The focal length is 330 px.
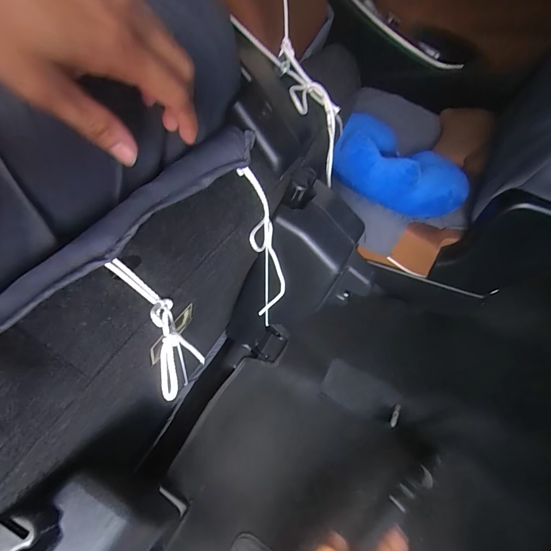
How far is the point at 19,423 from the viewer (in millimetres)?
181

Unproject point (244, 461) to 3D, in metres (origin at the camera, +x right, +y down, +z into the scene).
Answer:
(-0.058, 0.350, 0.619)

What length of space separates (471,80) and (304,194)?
826 mm

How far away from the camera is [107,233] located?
0.237m

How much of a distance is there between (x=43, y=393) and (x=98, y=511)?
0.091 metres

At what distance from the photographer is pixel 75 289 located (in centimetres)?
21.4

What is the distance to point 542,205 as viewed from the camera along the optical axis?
53.4 cm

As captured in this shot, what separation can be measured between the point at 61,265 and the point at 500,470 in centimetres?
76.5

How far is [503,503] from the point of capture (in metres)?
0.573

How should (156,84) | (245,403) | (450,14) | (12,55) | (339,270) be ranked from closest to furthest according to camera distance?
(12,55)
(156,84)
(339,270)
(245,403)
(450,14)

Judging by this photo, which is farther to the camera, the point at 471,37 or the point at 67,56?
the point at 471,37

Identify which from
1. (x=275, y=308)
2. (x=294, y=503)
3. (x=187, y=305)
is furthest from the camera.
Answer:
(x=294, y=503)

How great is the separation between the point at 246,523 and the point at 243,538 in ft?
0.068

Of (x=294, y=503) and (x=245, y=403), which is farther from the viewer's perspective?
(x=245, y=403)

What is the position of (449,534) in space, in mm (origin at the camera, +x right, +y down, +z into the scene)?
(295, 437, 558)

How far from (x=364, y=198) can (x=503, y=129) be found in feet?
1.220

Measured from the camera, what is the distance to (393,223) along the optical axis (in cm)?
69.5

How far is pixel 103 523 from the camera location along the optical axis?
0.211 m

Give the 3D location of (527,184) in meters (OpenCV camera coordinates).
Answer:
(0.396, -0.144, 0.518)

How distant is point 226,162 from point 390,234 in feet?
1.652

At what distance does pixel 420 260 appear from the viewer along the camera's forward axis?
704 mm

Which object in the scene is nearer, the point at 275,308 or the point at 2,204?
the point at 2,204

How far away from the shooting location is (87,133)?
19.3 centimetres
